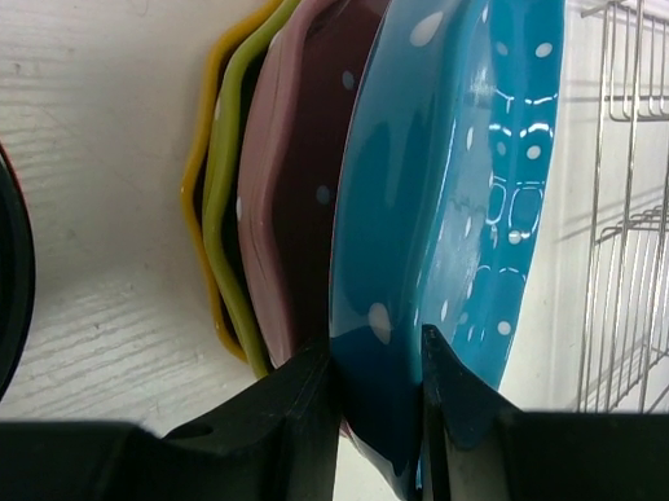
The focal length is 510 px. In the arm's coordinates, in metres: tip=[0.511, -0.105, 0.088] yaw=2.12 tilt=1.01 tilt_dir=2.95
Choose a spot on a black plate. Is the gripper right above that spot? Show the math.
Black plate: at (8, 255)
Going straight down, the gripper lands at: (241, 293)
Offset right in the picture ≈ -0.077 m
Offset up in the picture ≈ 0.027 m
Picture right, in the arm's axes = (cos(yaw), sin(yaw)) = (cos(2.12), sin(2.12)) = (-0.522, 0.853)
Picture up, in the arm's axes = (-sin(yaw), cos(yaw)) = (-0.853, -0.522)
Move = offset right × picture right + offset up × picture up = -0.077 × (-0.522, 0.853) + 0.027 × (-0.853, -0.522) = (0.017, -0.080) m
Goal = tip + move = (0.511, -0.105) + (0.017, -0.080) = (0.528, -0.185) m
Distance to move = √(0.017² + (-0.080)²) = 0.082 m
Lined up (within 0.02 m)? 0.082 ≥ 0.02, so no
